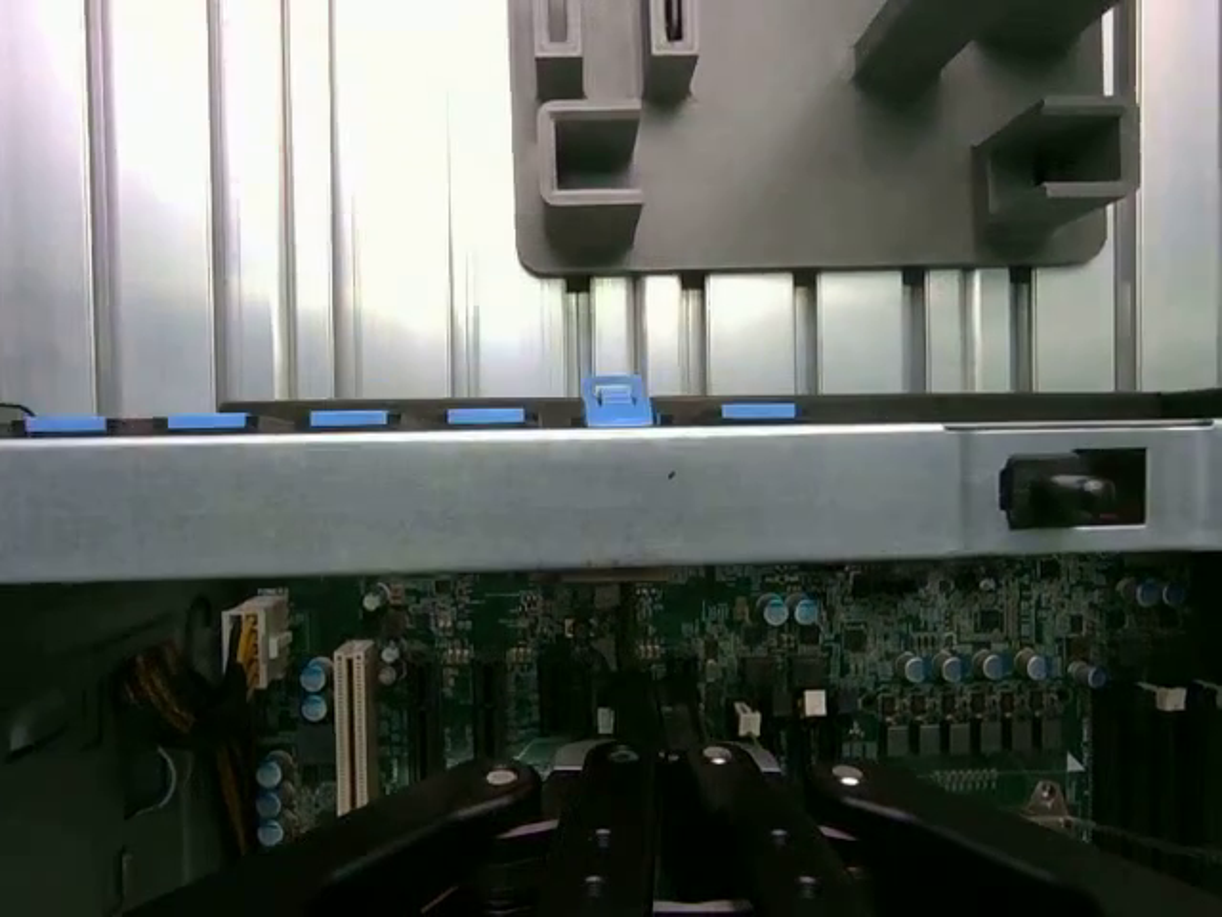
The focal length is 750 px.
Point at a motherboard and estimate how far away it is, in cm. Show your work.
Pixel: (961, 669)
Endpoints: (256, 713), (1103, 685)
Span in the image = √((1103 - 256)² + (713 - 685)²) = 847 px
Physical span ≈ 27.4 cm
Depth = focal length × physical span / span in the image = 750 × 27.4 / 847 = 24.3 cm
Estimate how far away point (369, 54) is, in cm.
25.9
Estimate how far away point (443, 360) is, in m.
0.259
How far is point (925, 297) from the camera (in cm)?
26.9
